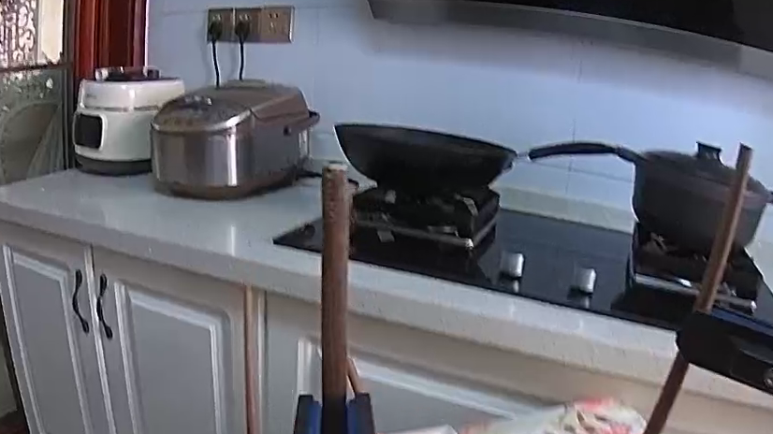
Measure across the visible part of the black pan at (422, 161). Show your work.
True size ≈ 26.0 cm
Edge pixels: (342, 150), (502, 172)
Apparent size = √((502 − 342)² + (172 − 150)²) = 162 px
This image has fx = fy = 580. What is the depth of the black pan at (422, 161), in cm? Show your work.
Distance from the camera = focal length × true size / apparent size = 580 × 26.0 / 162 = 93.1 cm
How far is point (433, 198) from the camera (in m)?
0.926
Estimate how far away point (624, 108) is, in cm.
104.2
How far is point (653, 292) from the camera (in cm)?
74.8
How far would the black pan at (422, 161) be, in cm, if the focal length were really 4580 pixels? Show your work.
Distance from the camera = focal length × true size / apparent size = 4580 × 26.0 / 162 = 735.1 cm
